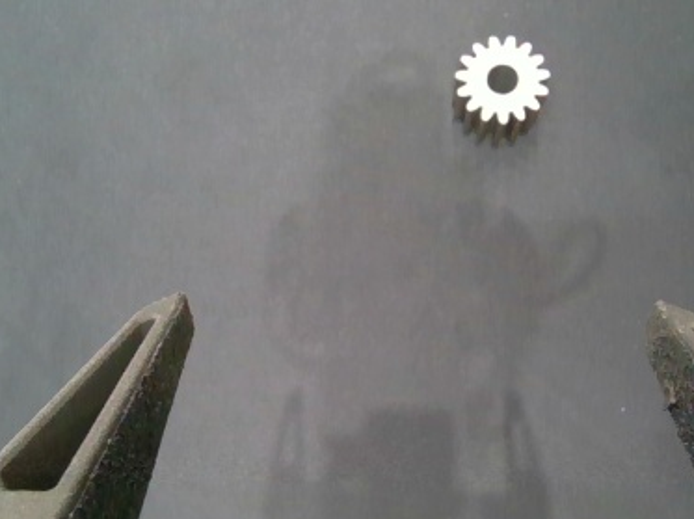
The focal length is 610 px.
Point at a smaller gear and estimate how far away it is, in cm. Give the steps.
Position in the image: (503, 92)
Endpoints: (462, 69), (538, 107)
Apparent size = √((538 − 462)² + (107 − 69)²) = 85 px
Real size ≈ 3.9 cm
Depth = focal length × real size / apparent size = 610 × 3.9 / 85 = 28.0 cm
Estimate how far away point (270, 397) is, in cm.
29.3
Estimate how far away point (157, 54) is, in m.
0.314
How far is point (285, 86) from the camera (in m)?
0.308
